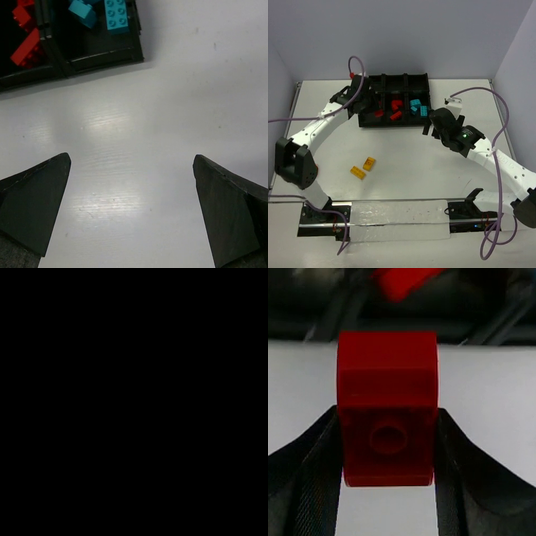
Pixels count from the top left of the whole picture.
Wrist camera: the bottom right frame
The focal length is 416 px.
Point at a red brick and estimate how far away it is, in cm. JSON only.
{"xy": [387, 381], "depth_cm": 12.8}
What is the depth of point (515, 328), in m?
0.33
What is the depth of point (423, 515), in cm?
37.6
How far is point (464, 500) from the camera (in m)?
0.07
